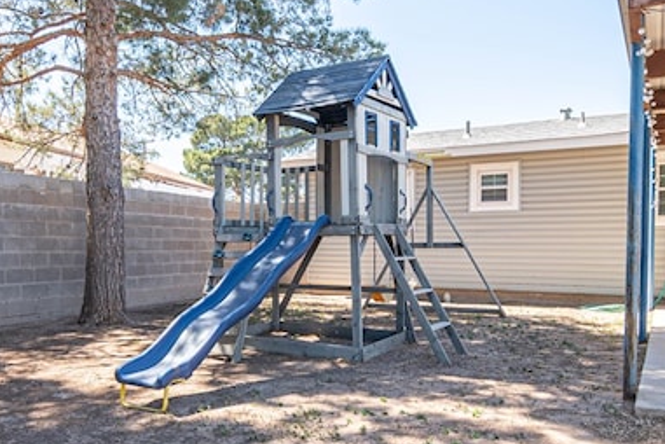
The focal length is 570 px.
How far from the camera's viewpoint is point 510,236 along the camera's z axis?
10162 millimetres

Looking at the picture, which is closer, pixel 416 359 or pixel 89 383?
pixel 89 383

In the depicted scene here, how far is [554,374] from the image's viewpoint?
4550mm

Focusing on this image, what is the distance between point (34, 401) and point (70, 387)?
1.25 feet

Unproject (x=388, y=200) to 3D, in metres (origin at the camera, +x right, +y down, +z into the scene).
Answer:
(0.61, -0.23, 6.33)

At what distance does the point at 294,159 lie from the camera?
12.3 meters

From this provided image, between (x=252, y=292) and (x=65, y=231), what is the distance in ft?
13.3

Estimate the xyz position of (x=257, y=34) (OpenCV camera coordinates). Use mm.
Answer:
(-1022, -2529, 8017)

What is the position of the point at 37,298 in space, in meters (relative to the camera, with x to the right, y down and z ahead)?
(-3.72, 0.97, 7.17)

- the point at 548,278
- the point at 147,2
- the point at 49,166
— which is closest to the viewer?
the point at 147,2

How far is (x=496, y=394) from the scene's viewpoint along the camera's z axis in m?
4.01

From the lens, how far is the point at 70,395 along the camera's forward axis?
13.0ft

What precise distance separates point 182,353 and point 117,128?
4188mm

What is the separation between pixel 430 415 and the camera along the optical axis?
352 centimetres

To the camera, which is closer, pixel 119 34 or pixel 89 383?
pixel 89 383

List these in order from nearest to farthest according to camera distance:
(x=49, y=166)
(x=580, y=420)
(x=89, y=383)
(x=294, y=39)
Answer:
(x=580, y=420), (x=89, y=383), (x=294, y=39), (x=49, y=166)

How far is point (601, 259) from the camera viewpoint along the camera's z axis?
9.44 metres

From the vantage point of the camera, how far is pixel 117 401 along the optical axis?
3861 mm

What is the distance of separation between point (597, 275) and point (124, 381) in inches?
321

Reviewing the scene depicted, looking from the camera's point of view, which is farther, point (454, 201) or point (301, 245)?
point (454, 201)

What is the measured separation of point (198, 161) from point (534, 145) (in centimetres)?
2376

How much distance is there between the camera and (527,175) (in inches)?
396

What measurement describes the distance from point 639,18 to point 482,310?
4900mm
